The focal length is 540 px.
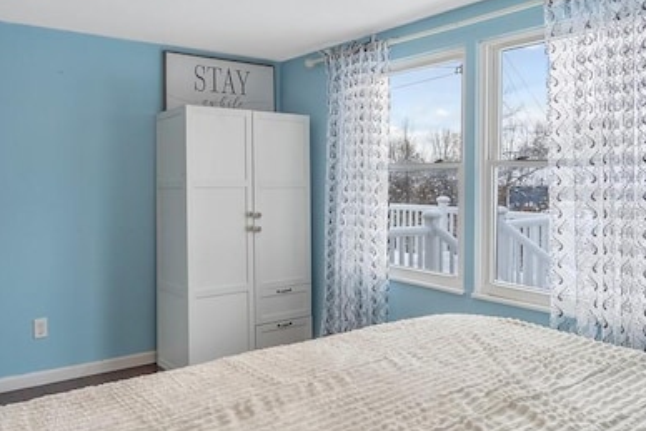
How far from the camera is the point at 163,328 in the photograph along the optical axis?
3821 millimetres

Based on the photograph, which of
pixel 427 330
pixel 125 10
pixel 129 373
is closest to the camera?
pixel 427 330

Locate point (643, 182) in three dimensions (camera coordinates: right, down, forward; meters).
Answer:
(1.31, -0.14, 2.42)

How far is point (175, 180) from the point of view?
3.64 meters

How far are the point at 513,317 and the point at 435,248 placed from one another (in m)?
0.73

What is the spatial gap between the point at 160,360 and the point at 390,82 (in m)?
2.57

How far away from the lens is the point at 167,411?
145 cm

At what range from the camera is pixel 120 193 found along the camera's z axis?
3720 mm

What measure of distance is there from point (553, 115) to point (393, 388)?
168cm

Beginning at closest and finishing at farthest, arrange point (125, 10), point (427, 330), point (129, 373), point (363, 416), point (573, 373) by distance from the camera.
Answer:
1. point (363, 416)
2. point (573, 373)
3. point (427, 330)
4. point (125, 10)
5. point (129, 373)

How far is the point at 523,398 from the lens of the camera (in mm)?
1672

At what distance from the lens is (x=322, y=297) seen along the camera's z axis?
4222mm

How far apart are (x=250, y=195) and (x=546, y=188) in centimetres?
188

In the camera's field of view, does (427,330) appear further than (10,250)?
No

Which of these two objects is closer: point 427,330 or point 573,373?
point 573,373

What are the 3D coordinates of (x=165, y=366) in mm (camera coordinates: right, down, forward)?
(-1127, 1077, 3817)

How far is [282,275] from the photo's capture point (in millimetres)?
4053

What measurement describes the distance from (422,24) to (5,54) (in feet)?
8.65

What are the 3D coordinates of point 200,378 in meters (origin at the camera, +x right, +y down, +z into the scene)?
(-0.39, 0.52, 1.71)

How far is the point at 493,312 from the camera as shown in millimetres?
3180

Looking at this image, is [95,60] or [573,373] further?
[95,60]

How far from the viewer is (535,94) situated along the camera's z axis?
3.06m

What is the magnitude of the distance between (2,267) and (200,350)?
4.51ft
